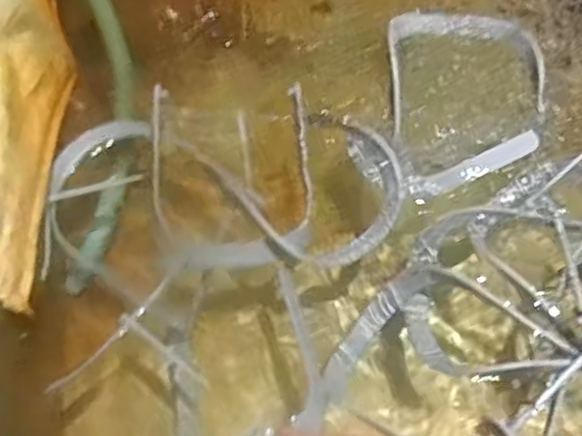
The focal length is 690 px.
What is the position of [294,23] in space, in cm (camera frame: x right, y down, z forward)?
(0.4, -22.6, 80.2)

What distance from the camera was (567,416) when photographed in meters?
0.683

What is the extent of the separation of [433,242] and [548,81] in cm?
23.1

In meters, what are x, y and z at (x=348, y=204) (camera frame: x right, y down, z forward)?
(0.060, -0.014, 0.714)

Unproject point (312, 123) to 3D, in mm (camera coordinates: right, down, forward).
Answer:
(23, -100, 726)

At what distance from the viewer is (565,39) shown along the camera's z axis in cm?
76.0

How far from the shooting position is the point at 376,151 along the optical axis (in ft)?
2.295

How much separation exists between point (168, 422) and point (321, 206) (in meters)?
0.263

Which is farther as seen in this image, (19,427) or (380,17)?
(380,17)

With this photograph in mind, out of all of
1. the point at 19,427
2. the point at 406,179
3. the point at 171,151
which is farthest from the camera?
the point at 171,151

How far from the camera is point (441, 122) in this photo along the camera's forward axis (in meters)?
0.708

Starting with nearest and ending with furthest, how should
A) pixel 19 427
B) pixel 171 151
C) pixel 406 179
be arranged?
pixel 19 427
pixel 406 179
pixel 171 151

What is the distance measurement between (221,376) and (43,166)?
0.273m

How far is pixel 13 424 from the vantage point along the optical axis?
23.29 inches

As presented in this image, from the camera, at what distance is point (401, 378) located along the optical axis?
0.701 meters

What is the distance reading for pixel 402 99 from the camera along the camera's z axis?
2.335 feet

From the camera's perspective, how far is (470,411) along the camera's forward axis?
69.0 centimetres

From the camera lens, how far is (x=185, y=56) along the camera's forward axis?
2.617 feet

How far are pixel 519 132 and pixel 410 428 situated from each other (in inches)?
12.83

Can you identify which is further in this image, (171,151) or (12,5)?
(171,151)

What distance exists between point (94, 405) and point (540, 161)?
1.690 feet

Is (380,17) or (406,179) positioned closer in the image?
(406,179)

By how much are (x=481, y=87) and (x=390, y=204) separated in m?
0.167
